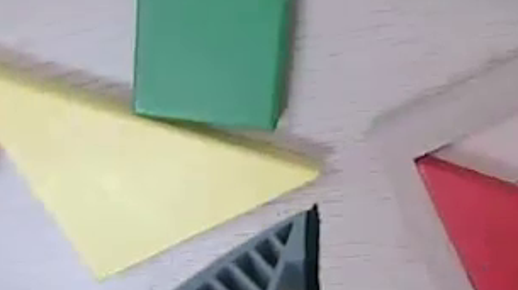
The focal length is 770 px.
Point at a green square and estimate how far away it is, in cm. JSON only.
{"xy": [213, 34], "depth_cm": 17.7}
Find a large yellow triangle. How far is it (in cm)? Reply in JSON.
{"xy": [129, 184], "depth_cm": 19.8}
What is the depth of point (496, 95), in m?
0.188
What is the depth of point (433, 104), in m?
0.189
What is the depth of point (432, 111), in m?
0.190
